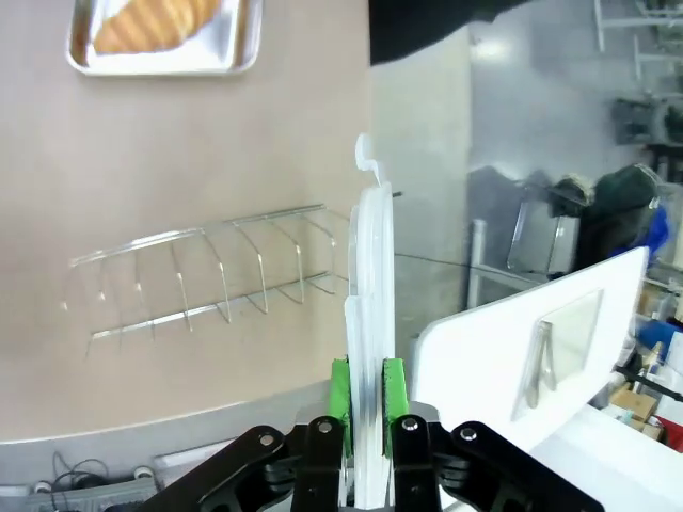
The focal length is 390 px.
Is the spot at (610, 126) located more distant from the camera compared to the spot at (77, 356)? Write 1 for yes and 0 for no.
1
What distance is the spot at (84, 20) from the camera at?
0.268 m
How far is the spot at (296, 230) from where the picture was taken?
0.449 m
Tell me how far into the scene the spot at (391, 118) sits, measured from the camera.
1.431 m
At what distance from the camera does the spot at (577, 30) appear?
1.909 m
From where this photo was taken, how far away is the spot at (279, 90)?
0.394 m
